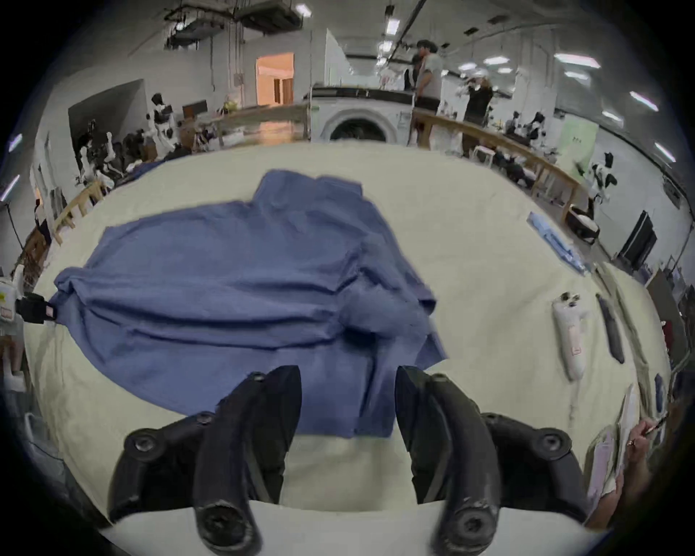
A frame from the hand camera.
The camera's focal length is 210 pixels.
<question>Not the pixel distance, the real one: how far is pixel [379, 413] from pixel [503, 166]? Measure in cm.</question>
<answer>431.6 cm.</answer>
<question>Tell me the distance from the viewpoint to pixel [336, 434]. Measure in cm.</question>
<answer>13.8 cm.</answer>
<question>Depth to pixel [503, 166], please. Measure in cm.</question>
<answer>264.5 cm.</answer>
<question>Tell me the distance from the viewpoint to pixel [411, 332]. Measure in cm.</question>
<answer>17.5 cm.</answer>
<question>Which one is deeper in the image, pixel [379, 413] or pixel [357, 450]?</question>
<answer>Pixel [379, 413].</answer>
